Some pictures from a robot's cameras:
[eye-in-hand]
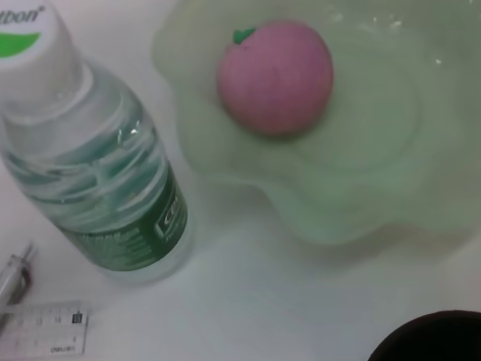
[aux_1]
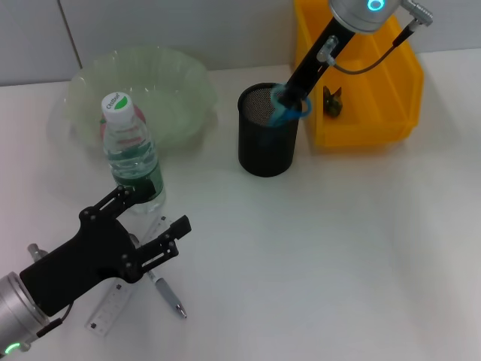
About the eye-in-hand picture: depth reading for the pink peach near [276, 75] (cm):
32.7
